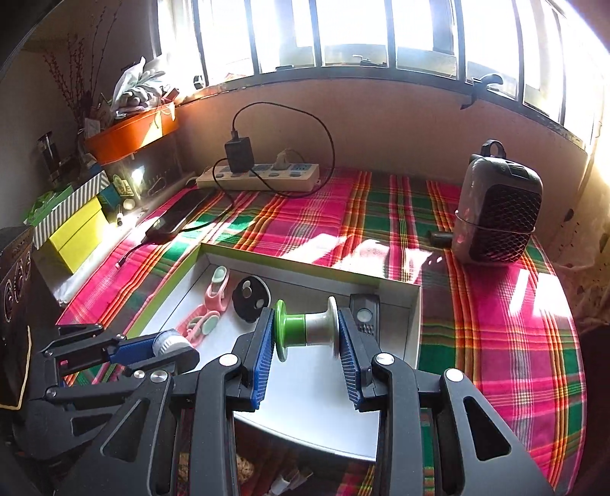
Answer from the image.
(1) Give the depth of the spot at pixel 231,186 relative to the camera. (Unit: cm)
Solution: 43.4 centimetres
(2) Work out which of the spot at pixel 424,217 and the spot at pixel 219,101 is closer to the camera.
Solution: The spot at pixel 424,217
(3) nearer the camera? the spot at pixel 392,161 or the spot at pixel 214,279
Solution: The spot at pixel 214,279
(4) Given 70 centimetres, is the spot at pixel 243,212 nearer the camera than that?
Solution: Yes
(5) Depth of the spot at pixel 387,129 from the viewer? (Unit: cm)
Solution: 38.7 centimetres
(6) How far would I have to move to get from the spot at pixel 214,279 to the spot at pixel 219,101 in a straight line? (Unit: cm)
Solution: 45.0 centimetres
